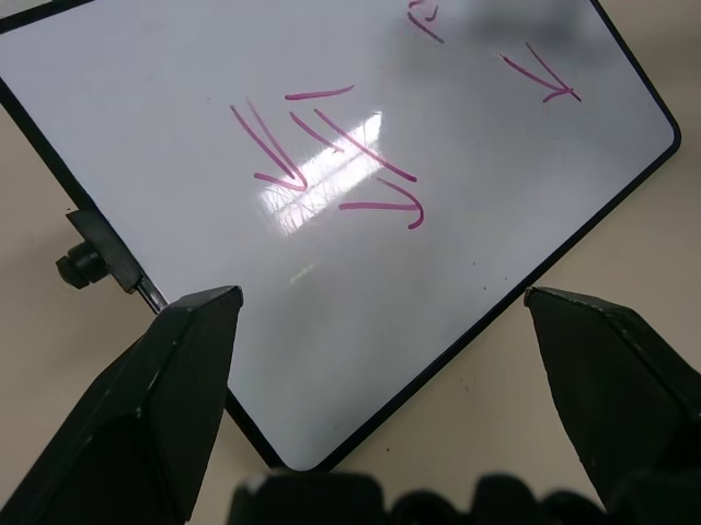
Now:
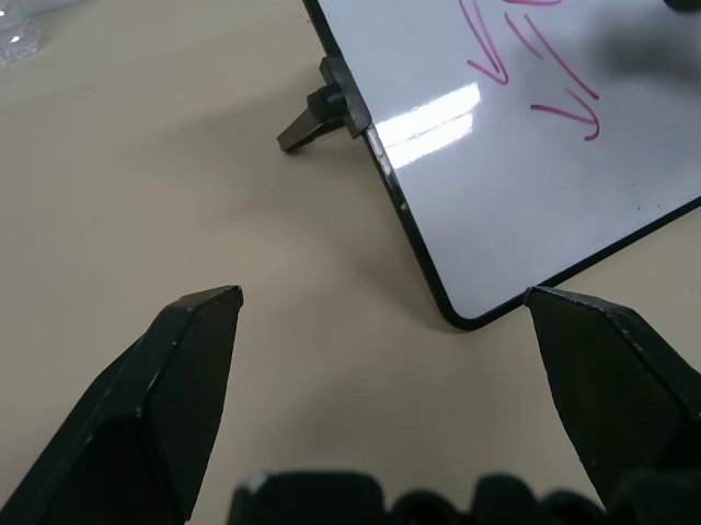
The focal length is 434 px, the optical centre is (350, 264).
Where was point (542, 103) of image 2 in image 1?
[352, 200]
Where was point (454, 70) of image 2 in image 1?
[240, 188]
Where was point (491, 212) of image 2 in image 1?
[313, 340]
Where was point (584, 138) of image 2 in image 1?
[408, 227]
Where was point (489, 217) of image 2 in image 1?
[311, 346]
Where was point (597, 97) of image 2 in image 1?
[414, 179]
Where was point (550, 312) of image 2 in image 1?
on the gripper
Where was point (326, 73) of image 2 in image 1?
[79, 230]
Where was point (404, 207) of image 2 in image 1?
hidden
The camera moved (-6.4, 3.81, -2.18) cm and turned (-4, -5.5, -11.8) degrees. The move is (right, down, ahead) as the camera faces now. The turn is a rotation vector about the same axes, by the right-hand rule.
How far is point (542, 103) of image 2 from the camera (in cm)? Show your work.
In image 1: (352, 200)
Lens distortion: small
Corrected for the turn = (352, 200) rotated by (4, 5.5, 11.8) degrees = (410, 174)
Disparity in x = 410 - 542 = -132 px
Pixels from centre = 410 - 350 = 60 px
Depth = (focal length * move right - pixels from centre * move ahead) / disparity = (434 * (-6.4) - 60 * (-2.18)) / (-132) = (-2777.6 - (-130.8)) / (-132) = -2646.8 / (-132) = 20.1 cm
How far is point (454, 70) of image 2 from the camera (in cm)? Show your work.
In image 1: (240, 188)
Lens distortion: small
Corrected for the turn = (240, 188) rotated by (4, 5.5, 11.8) degrees = (303, 141)
Disparity in x = 303 - 454 = -151 px
Pixels from centre = 303 - 350 = -47 px
Depth = (focal length * move right - pixels from centre * move ahead) / disparity = (434 * (-6.4) - (-47) * (-2.18)) / (-151) = (-2777.6 - 102.46) / (-151) = -2880.06 / (-151) = 19.1 cm
